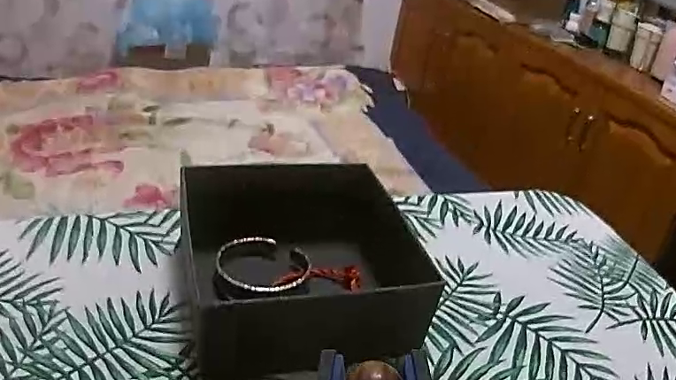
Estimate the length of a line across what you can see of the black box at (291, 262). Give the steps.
Actual size ~ 14.6 cm
Edge pixels: (187, 277), (420, 245)
Apparent size = sqrt((420 - 187)**2 + (277 - 245)**2) = 235 px
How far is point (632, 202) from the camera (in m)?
1.34
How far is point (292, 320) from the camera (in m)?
0.26
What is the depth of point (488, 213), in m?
0.47
